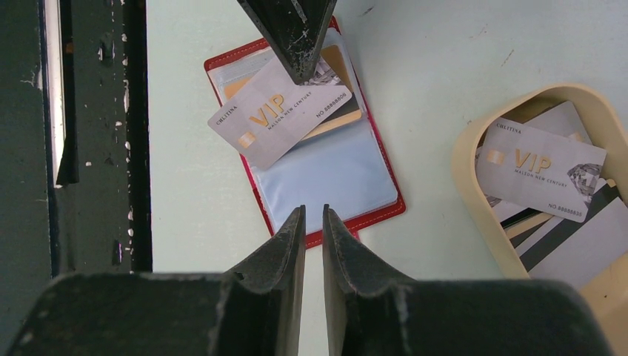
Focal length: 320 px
Question: Do the jaws appear to the left of the card holder at <334, 170>? True or false?
Answer: true

Question: Toward the pale VIP card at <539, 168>, does the beige tray at <605, 292> need to move up or down in the image?
Answer: up

Question: Is the card holder at <334, 170> on the right-hand or left-hand side of the pale VIP card in this picture?
Answer: left

Question: If the robot moves its gripper to the left, does the gripper head away from the beige tray at <605, 292>? True or false?
Answer: true

Question: Is advancing the gripper 1 inch enough to take its fingertips past the pale VIP card? True or false?
Answer: false

Question: As the frame is displayed, does the card holder at <334, 170> sit down or up from the beige tray at <605, 292>?
Answer: up

